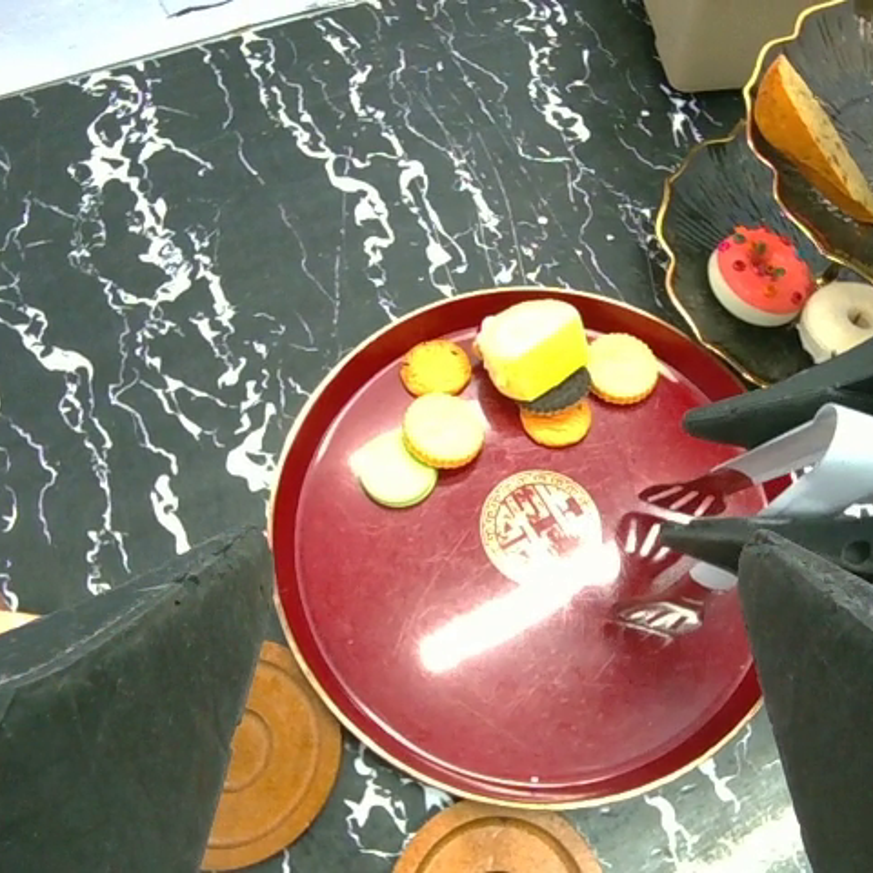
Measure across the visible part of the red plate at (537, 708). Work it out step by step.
Actual span ≈ 29.7 cm
Edges: (496, 290), (526, 805)
Span in the image = √((526 - 496)² + (805 - 290)²) = 516 px
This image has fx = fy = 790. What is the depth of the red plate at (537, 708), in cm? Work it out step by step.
Depth = focal length × actual span / span in the image = 790 × 29.7 / 516 = 45.5 cm
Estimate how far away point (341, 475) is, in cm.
46.1
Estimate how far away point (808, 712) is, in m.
0.116
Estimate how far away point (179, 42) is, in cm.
59.8
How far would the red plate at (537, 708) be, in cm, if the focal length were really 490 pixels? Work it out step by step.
Depth = focal length × actual span / span in the image = 490 × 29.7 / 516 = 28.2 cm
